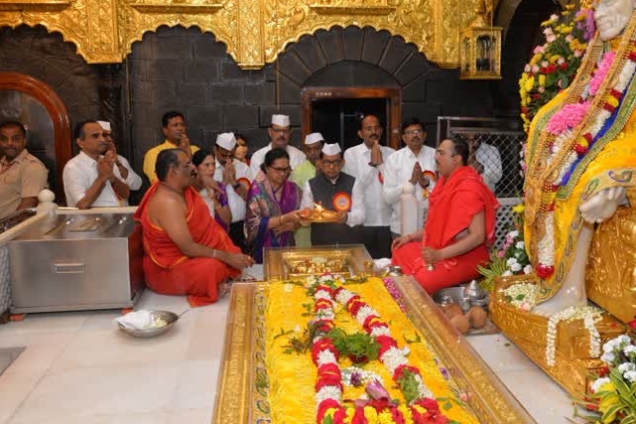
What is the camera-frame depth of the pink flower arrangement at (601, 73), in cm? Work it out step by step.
Edge pixels: (613, 51), (589, 93)
Actual span across the view ≈ 31.2 cm
Span in the image = √((613 − 589)² + (93 − 51)²) = 48 px
Focal length ≈ 590 px
Distance from the camera = focal length × actual span ÷ span in the image = 590 × 31.2 ÷ 48 = 383.5 cm
